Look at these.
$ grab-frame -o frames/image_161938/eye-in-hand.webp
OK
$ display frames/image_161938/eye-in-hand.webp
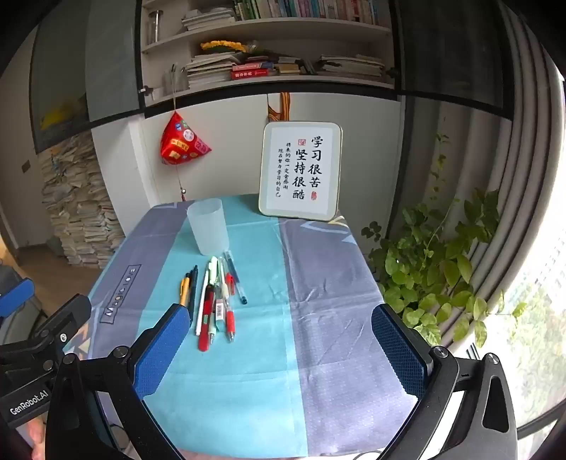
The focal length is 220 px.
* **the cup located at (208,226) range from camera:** 0.390 meters
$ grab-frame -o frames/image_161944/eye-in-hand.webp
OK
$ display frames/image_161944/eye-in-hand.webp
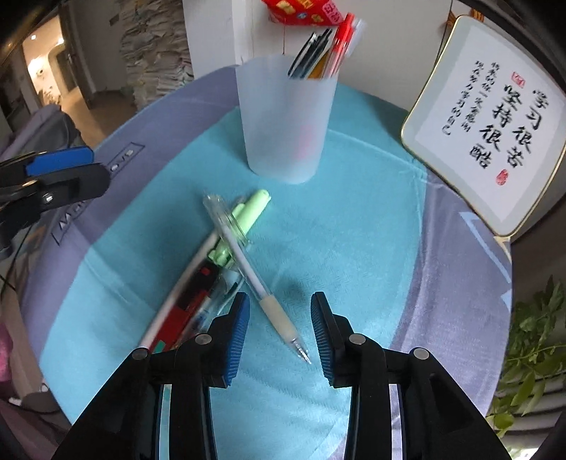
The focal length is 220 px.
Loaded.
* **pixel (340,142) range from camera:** 0.215 meters
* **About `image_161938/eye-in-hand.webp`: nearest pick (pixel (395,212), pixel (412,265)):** pixel (412,265)
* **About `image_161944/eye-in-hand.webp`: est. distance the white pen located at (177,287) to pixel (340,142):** 0.209 meters
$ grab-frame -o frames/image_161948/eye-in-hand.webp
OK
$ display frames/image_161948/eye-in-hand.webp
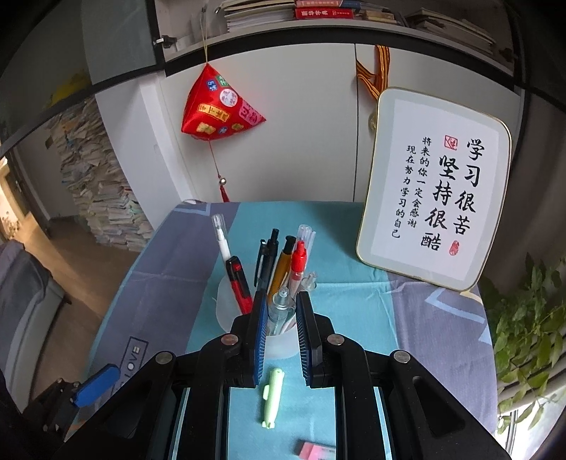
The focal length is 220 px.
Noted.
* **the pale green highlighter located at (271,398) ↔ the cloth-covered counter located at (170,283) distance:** 0.227 meters
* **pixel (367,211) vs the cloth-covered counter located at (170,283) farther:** the cloth-covered counter located at (170,283)
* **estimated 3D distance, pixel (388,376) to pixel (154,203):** 0.837 meters
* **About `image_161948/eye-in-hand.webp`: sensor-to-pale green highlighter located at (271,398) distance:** 0.174 meters
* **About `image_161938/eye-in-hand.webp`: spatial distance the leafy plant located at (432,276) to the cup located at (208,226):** 0.596 meters
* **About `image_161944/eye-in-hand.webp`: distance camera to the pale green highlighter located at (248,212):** 0.155 meters
